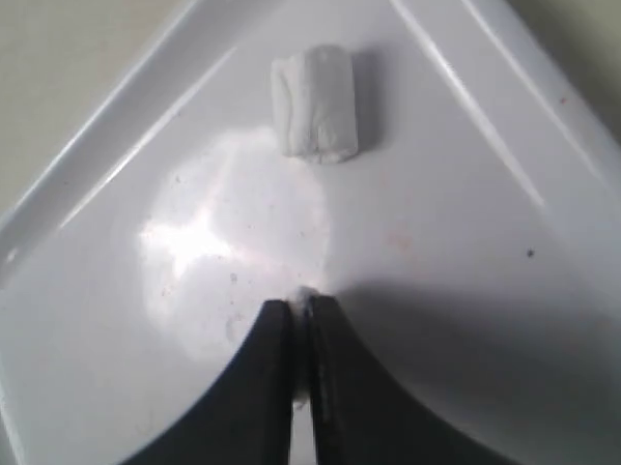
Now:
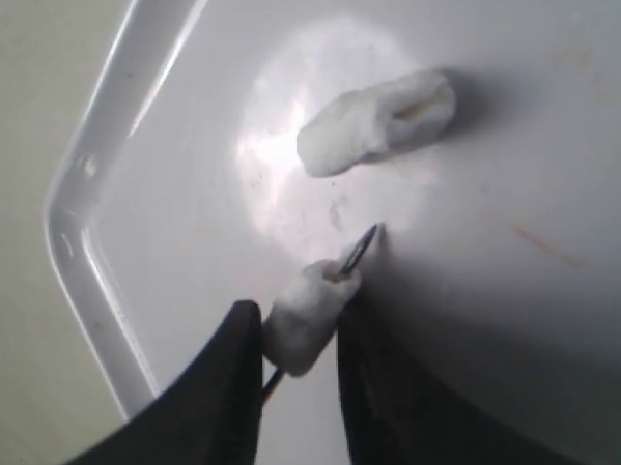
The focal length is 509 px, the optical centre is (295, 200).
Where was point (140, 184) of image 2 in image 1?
[54, 279]
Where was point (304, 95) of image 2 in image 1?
[218, 230]
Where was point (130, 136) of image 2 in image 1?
[53, 234]
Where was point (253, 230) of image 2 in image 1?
[157, 333]
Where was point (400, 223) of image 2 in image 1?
hidden
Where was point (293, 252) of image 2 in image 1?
[190, 356]
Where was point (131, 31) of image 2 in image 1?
[76, 149]
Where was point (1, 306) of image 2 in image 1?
out of view
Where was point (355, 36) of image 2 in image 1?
[262, 196]
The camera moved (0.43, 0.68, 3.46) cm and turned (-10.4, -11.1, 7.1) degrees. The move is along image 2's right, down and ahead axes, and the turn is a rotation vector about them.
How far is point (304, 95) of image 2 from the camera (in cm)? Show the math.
In image 1: (218, 230)
Lens distortion: small
Corrected for the turn = (218, 230) rotated by (10.4, 11.1, -7.1) degrees = (316, 141)
Shift in y = 141 - 95 = 46 px
Pixels from centre = 141 - 200 = -59 px
Depth = (focal length * move down - pixels from centre * move ahead) / shift = (509 * 0.68 - (-59) * 3.46) / 46 = (346.12 - (-204.14)) / 46 = 550.26 / 46 = 12.0 cm
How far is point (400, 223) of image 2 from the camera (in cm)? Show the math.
In image 1: hidden, so can't triangulate
Depth by eye ≈ 11.4 cm
